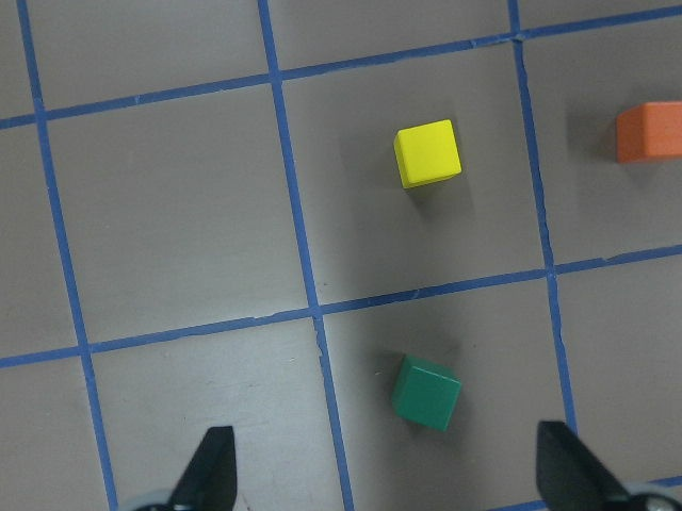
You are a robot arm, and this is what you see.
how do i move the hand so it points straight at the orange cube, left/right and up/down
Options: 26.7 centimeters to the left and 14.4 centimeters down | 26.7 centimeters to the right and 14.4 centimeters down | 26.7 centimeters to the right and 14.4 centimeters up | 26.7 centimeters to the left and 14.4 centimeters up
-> 26.7 centimeters to the right and 14.4 centimeters up
